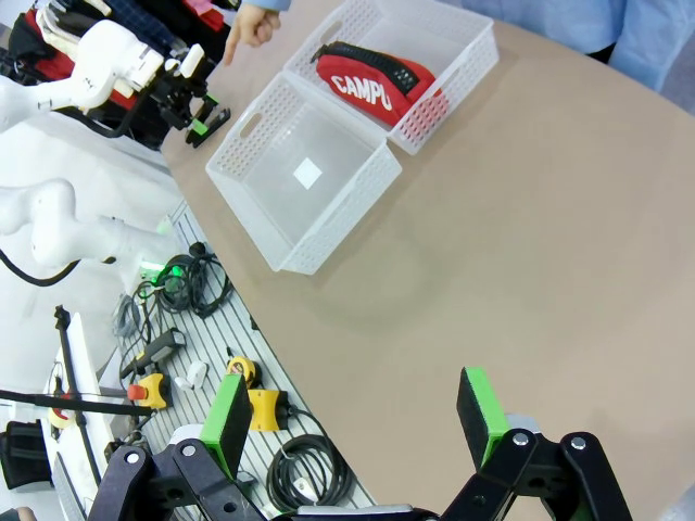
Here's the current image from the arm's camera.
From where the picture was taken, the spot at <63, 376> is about 105.9 cm away.
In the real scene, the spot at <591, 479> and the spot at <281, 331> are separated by 50.9 cm, point to point.
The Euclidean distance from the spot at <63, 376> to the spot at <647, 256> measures 151.7 cm.
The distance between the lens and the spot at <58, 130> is 140.1 cm.
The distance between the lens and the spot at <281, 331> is 55.5 cm.
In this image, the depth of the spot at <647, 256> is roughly 32.2 cm.
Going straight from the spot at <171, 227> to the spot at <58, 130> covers 106.0 cm.
